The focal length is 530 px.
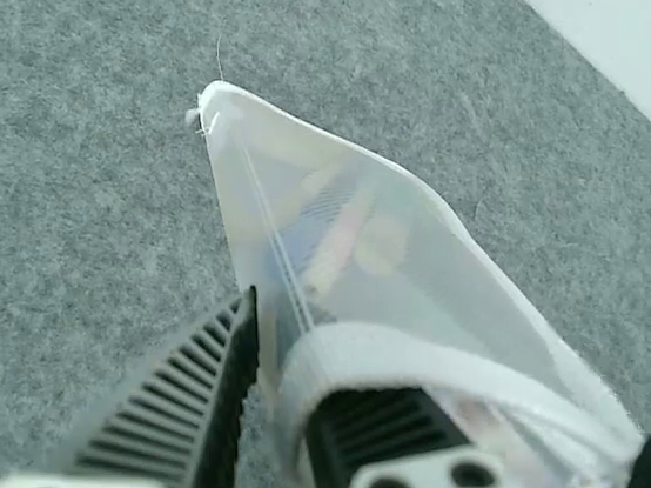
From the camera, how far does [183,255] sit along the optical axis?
260 millimetres

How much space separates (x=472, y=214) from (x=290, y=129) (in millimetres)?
133

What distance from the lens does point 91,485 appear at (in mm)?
73

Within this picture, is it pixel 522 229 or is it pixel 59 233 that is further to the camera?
pixel 522 229

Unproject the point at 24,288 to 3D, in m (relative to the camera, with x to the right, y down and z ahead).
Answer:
(-0.132, 0.020, 0.231)

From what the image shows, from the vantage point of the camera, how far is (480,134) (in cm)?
36.1

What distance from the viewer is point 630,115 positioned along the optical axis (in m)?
0.423

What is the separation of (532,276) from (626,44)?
198 millimetres

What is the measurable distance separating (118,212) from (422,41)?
230mm

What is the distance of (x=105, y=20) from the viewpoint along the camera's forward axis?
0.276 metres

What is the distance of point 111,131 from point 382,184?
0.478ft

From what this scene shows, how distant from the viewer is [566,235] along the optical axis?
370 mm

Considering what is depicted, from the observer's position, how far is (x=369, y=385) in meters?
0.098

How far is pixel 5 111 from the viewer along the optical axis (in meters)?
0.246

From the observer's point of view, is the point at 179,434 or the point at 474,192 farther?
the point at 474,192

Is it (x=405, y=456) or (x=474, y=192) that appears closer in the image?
(x=405, y=456)

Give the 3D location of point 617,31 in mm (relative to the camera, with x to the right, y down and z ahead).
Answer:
(215, -156, 395)
